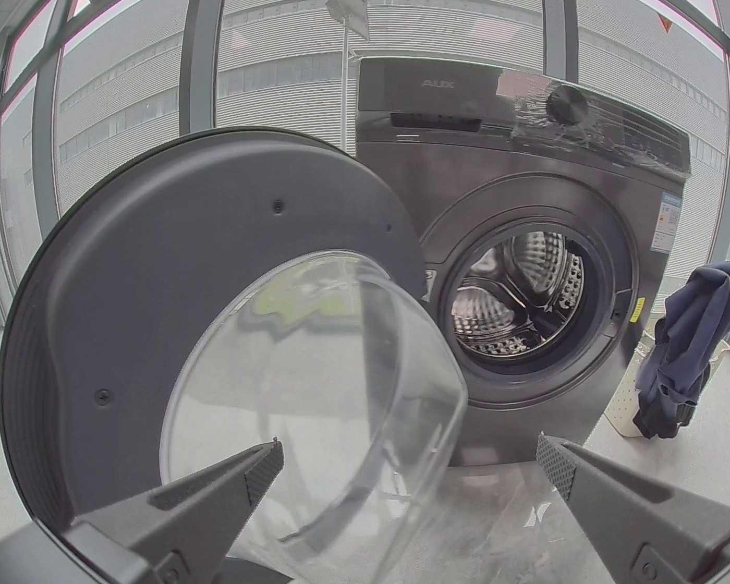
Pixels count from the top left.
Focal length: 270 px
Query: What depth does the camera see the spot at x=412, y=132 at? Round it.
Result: Estimated at 33 cm.
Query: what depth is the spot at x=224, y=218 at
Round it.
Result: The spot at x=224, y=218 sits about 13 cm away.
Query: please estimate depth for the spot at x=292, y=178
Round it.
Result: Approximately 16 cm.
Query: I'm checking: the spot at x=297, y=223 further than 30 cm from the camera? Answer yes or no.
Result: no
